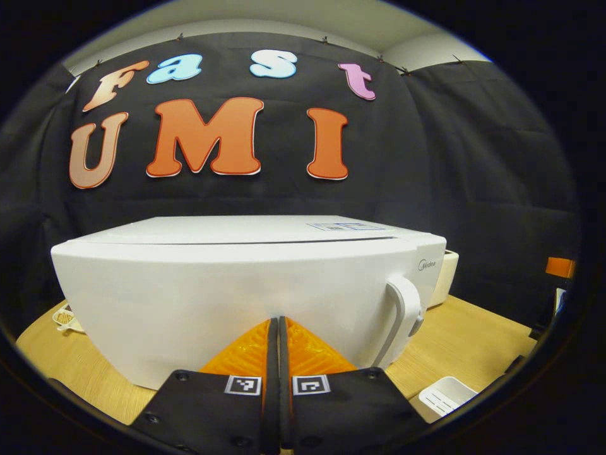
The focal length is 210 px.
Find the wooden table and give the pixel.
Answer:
[469, 332]

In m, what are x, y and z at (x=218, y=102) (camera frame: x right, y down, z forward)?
(-0.265, -0.491, 0.520)

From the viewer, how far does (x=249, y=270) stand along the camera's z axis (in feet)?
0.393

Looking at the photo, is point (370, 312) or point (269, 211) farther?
point (269, 211)

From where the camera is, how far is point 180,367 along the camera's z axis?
0.113 metres

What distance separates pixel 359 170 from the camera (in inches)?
28.33

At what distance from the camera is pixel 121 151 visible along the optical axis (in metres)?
0.426

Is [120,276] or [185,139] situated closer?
[120,276]

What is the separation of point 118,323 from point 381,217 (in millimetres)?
829

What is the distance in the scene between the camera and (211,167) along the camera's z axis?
541 mm

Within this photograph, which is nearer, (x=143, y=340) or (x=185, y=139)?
(x=143, y=340)

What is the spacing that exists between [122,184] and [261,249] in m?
0.665

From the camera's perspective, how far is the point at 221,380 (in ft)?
0.206

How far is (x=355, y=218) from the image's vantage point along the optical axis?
28.65 inches

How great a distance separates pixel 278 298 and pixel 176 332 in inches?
3.36

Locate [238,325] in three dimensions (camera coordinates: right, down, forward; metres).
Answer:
(-0.044, 0.080, 0.123)

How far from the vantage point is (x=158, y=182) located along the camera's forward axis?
49.2 centimetres

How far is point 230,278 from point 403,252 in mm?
140
